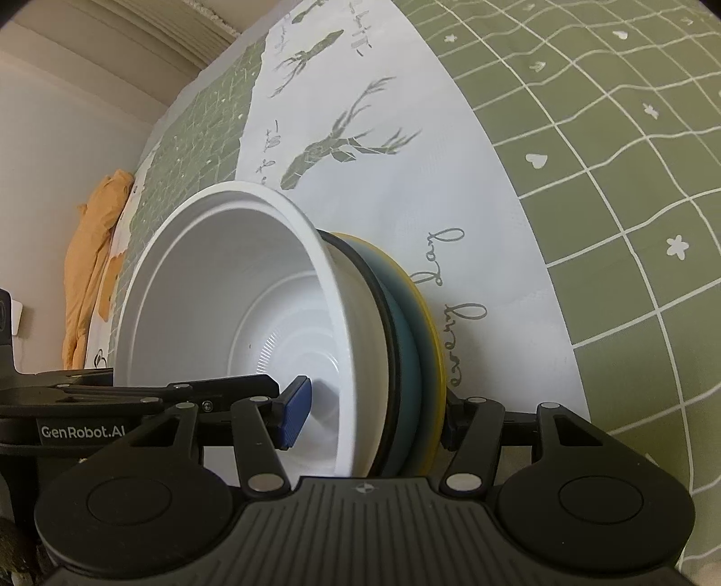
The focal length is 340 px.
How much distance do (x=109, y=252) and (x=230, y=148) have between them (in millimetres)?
826

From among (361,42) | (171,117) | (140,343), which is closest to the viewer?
(140,343)

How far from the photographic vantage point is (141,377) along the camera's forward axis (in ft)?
0.422

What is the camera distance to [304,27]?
0.503 meters

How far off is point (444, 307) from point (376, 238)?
0.077 meters

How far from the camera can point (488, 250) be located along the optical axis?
18.6 centimetres

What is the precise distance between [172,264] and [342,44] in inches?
17.29

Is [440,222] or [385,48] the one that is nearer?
[440,222]

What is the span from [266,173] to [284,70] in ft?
0.873

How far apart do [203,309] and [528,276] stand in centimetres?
16.8

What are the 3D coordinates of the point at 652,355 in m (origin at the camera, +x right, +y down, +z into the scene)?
(0.138, 0.024, 0.116)

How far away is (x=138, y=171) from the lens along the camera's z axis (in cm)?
103.2

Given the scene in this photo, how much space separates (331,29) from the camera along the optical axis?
1.390 feet

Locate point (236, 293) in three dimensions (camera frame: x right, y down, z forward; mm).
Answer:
(-62, -6, 153)

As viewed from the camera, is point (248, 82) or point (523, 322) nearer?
point (523, 322)

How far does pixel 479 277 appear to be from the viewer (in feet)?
0.607

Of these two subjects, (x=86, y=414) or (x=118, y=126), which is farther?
(x=118, y=126)

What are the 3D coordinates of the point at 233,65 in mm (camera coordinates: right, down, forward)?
(-378, -685, 727)

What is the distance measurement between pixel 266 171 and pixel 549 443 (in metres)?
0.388

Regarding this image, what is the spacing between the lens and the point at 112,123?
1146 mm

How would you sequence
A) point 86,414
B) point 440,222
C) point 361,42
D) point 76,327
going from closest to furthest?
point 86,414 < point 440,222 < point 361,42 < point 76,327

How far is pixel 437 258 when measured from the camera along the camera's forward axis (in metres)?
0.204

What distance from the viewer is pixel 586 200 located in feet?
0.509
